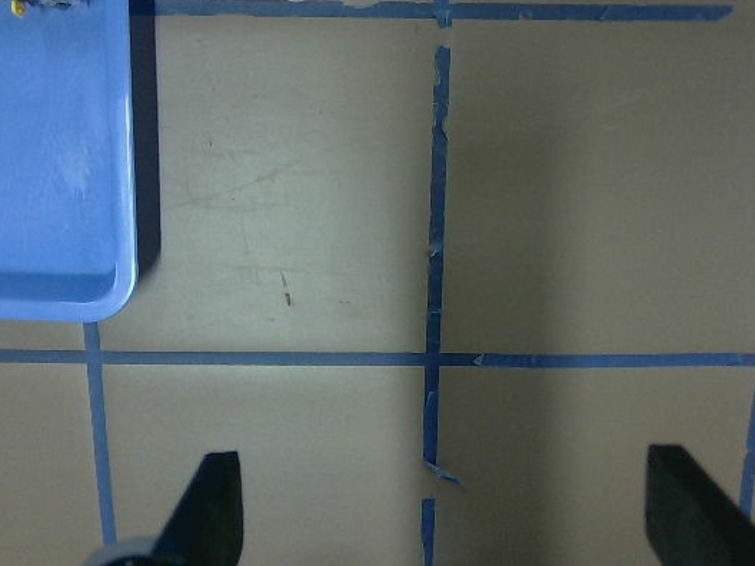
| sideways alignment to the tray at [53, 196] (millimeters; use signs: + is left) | 237 |
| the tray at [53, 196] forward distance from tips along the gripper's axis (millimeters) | 288 |
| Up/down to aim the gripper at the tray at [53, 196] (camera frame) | up |
